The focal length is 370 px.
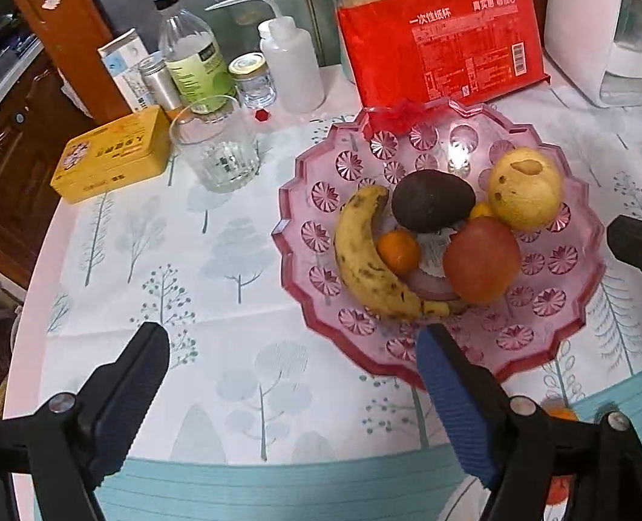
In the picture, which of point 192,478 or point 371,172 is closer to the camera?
point 192,478

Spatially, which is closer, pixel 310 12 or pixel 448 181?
pixel 448 181

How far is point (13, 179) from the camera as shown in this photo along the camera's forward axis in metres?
0.99

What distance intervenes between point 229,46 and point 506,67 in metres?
0.39

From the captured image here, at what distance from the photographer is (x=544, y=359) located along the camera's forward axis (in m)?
0.21

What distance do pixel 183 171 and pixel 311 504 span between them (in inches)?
16.02

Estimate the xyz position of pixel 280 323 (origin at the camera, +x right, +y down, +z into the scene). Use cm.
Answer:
(-3.6, 5.7, 32.9)

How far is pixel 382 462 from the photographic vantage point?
0.26m

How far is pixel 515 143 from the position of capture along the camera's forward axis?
31.4 cm

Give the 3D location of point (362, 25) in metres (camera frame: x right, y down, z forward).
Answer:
(0.045, -0.226, 0.307)

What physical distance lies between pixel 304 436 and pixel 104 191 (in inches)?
16.46

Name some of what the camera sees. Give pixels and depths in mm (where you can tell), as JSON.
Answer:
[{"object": "pink glass plate", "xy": [351, 159]}, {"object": "spotted banana", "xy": [360, 257], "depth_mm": 287}]

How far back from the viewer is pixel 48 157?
3.905 ft

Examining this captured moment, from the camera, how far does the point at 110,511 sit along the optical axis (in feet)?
0.83

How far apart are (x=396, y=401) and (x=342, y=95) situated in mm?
388

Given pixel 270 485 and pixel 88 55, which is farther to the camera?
pixel 88 55

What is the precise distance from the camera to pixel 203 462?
274 millimetres

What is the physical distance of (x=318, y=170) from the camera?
1.097 ft
